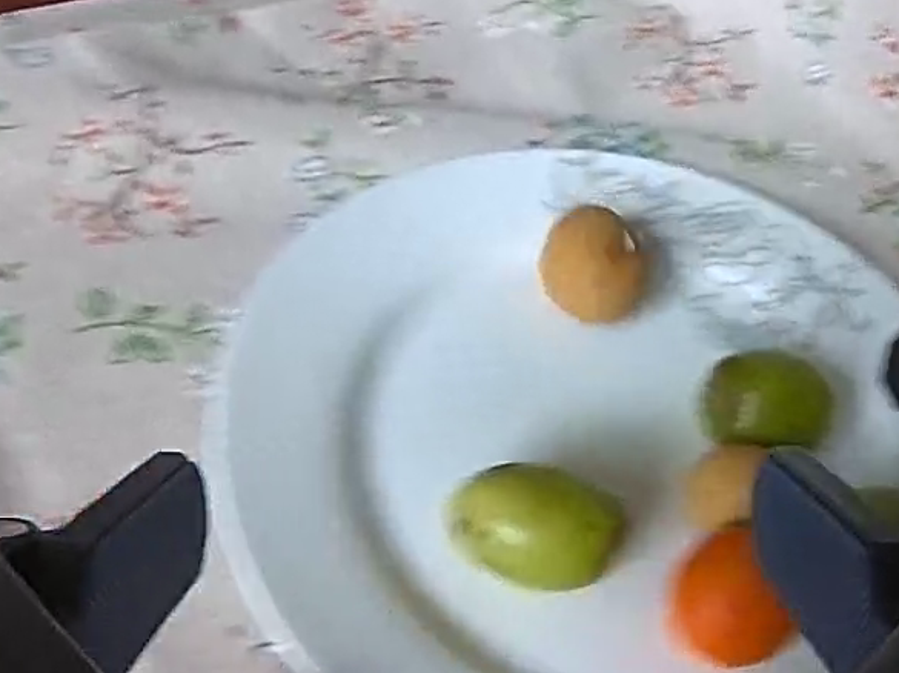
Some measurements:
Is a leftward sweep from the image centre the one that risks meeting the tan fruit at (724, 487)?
no
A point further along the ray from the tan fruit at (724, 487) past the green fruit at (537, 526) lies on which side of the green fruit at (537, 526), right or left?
left
